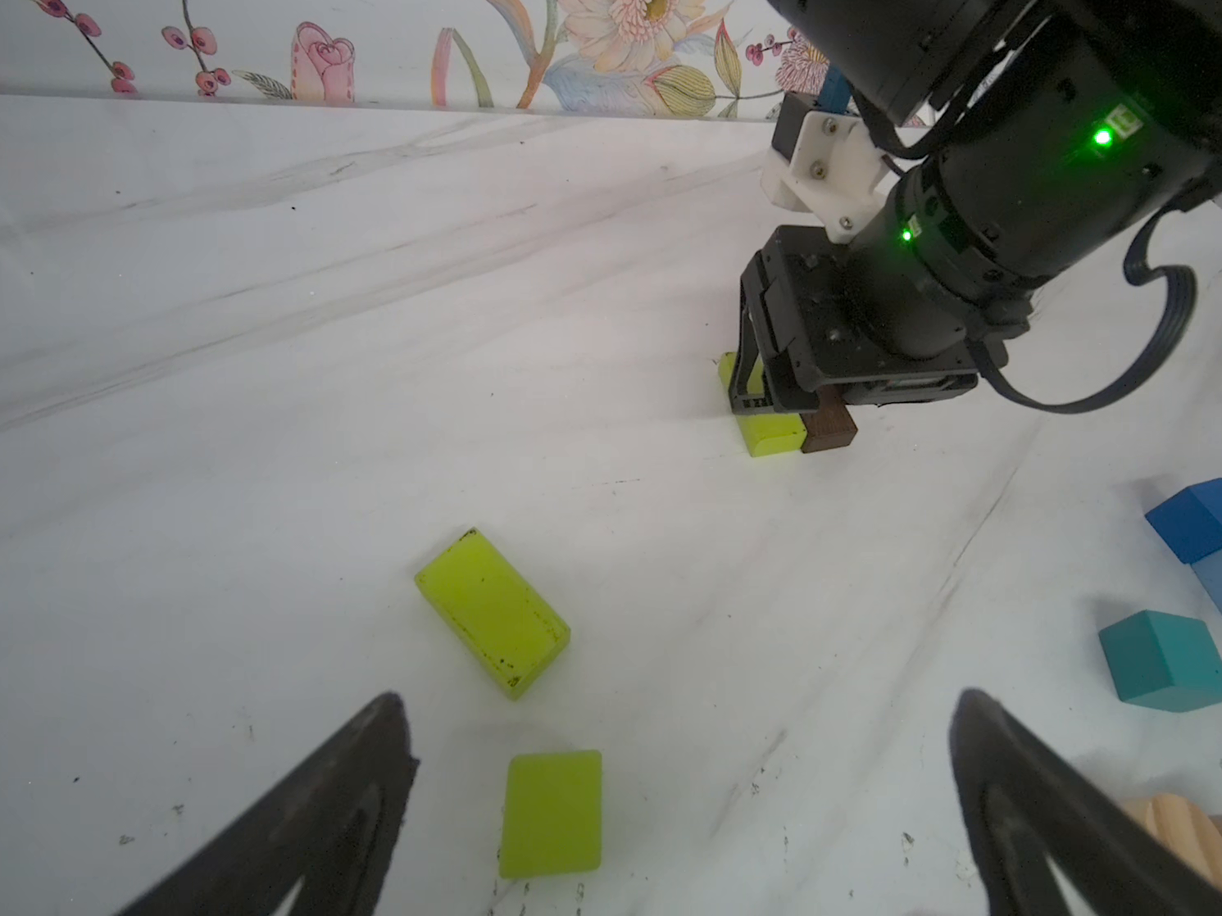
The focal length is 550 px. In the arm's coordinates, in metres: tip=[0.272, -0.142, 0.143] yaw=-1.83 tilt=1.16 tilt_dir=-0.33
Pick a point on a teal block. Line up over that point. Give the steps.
Teal block: pixel (1163, 660)
Going straight down, the gripper lands at: (618, 818)
Offset right in the picture: about 0.228 m
Offset up in the picture: about 0.050 m
Picture right, in the arm's axes = (cos(yaw), sin(yaw)) = (cos(-1.83), sin(-1.83)) = (-0.256, -0.967)
Picture up, in the arm's axes = (-sin(yaw), cos(yaw)) = (0.967, -0.256)
Move = offset right * picture right + offset up * picture up = 0.228 * (-0.256, -0.967) + 0.050 * (0.967, -0.256) = (-0.010, -0.233) m
New position = tip + move = (0.272, -0.142) + (-0.010, -0.233) = (0.262, -0.375) m
Length of the move = sqrt((-0.010)^2 + (-0.233)^2) = 0.233 m
Lined up before the move (within 0.02 m)? 0.233 >= 0.02, so no
